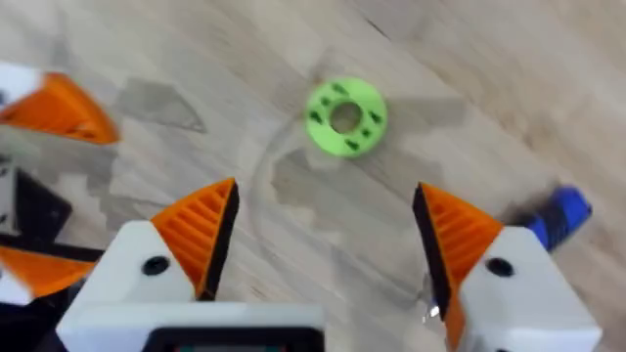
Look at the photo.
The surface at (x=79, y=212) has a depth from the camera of 43.4 cm.
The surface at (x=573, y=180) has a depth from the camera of 41.8 cm.
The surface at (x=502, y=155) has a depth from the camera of 41.4 cm.
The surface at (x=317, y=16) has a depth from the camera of 39.3 cm.
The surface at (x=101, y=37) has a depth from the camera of 39.9 cm.
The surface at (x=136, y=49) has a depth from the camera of 40.1 cm.
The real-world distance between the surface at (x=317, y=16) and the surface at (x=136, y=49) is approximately 20.6 cm.
